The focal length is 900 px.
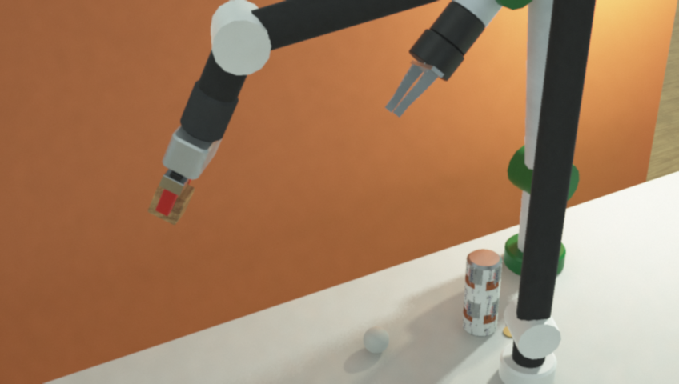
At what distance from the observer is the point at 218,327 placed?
56.15 inches

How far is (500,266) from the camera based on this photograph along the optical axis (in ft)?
4.38

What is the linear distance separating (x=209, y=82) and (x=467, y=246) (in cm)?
76.2

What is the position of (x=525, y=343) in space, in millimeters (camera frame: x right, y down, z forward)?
(256, 209, 1237)

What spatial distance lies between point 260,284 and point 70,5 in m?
0.64

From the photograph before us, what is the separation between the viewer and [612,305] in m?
1.45

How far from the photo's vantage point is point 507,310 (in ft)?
4.20

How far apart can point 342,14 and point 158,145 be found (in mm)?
578

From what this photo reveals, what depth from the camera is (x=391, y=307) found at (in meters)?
1.46

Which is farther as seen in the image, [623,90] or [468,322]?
[623,90]

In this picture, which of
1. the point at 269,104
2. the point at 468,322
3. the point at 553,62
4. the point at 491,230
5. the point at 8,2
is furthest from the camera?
the point at 491,230

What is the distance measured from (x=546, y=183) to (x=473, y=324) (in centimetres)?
33.6

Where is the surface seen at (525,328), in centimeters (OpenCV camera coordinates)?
(25.5, 18.7, 122.9)

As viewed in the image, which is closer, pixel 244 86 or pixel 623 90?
pixel 244 86

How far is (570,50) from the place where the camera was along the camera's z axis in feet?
3.39

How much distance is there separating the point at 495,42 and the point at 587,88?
0.29 meters

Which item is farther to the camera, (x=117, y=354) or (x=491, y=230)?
(x=491, y=230)

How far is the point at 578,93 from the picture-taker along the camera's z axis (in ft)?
3.50

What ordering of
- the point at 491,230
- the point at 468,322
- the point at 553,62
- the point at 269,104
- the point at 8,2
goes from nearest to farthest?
the point at 553,62, the point at 8,2, the point at 468,322, the point at 269,104, the point at 491,230

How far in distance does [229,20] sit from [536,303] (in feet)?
1.90

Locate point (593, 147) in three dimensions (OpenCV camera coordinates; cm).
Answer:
(54.9, -9.6, 193.8)

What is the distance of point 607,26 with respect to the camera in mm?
1795

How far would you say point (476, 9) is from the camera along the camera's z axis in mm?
1207
